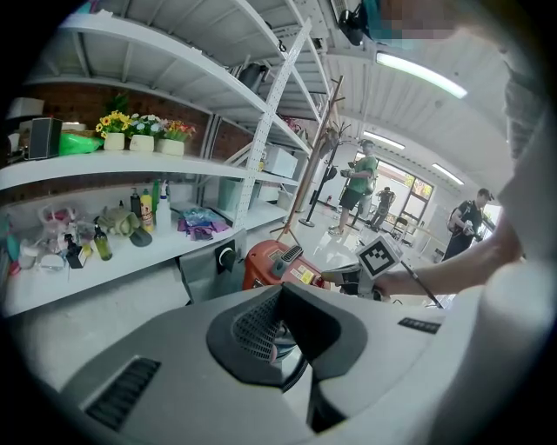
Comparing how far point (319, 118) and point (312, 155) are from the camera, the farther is point (319, 118).
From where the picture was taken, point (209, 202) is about 1.23 m away.
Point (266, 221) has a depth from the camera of 1.33 m.
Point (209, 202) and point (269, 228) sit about 0.73 m from each other.
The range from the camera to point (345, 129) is 3.74 m.
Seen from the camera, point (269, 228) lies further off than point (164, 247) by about 1.05 m.
